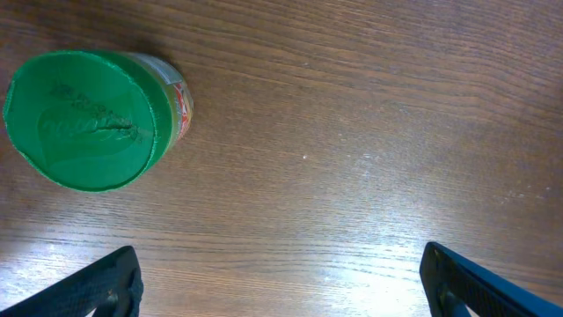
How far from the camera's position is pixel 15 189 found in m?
0.222

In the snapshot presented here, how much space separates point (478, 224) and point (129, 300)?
0.952ft

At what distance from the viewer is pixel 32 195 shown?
0.736ft

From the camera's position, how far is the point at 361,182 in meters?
0.242

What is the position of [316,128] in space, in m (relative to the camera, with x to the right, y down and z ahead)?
(0.026, -0.024, 0.224)

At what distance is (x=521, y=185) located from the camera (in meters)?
0.254

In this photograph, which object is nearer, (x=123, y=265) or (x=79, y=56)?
(x=123, y=265)

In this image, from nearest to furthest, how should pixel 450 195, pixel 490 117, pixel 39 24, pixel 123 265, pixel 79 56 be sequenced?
pixel 123 265, pixel 79 56, pixel 39 24, pixel 490 117, pixel 450 195

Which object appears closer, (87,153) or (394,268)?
(87,153)

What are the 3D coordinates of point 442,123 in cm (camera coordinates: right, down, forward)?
(13.0, -2.9, 23.1)

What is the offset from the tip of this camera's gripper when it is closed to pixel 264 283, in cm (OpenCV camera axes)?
(-1.6, 8.3, 17.1)

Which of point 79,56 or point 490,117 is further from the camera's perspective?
point 490,117

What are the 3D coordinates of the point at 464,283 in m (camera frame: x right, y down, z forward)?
(0.048, 0.032, 0.074)

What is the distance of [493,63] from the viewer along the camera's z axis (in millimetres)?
219

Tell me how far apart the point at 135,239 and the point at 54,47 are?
0.510 ft

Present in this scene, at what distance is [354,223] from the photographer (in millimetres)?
253

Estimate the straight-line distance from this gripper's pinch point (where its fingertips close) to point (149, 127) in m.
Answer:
0.086

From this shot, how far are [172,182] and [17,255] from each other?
15.0cm

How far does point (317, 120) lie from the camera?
0.222m

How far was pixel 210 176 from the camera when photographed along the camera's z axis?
230 millimetres

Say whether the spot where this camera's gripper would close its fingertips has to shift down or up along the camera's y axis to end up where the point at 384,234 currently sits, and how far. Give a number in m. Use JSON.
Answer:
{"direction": "down", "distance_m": 0.035}

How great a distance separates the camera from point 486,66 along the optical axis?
219 millimetres

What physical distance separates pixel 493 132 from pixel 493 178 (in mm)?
43

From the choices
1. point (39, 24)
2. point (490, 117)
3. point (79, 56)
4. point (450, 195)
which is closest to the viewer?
point (79, 56)

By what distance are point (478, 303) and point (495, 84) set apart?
0.218 m

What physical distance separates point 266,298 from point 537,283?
27.9 centimetres

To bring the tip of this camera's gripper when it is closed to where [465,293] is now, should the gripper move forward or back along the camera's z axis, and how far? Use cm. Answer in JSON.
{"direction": "back", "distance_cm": 2.2}
